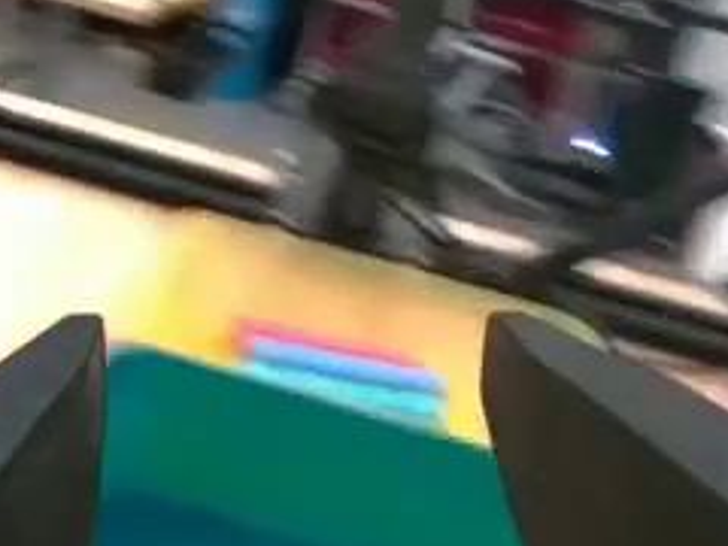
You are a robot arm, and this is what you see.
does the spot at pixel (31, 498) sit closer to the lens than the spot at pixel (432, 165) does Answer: Yes.
